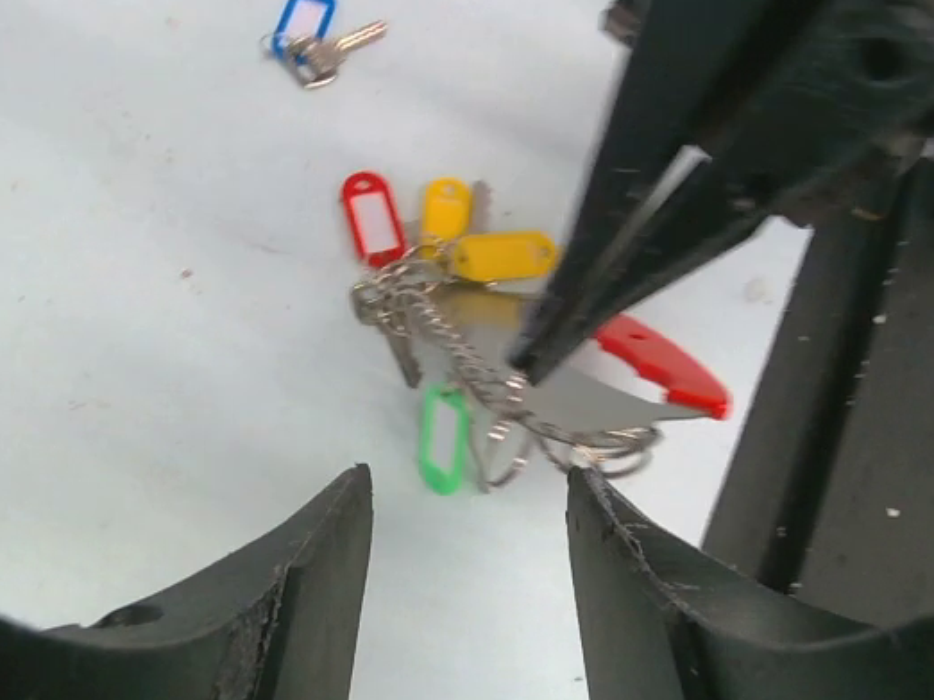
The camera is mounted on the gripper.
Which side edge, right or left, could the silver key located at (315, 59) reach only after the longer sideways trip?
Right.
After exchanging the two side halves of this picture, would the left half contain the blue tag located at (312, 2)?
No.
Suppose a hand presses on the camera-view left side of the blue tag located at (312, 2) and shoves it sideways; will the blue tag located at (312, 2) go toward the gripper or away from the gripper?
Toward the gripper.
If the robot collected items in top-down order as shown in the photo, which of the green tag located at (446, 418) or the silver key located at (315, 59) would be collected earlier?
The silver key.
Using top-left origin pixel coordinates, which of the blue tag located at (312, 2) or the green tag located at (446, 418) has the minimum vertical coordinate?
The blue tag.
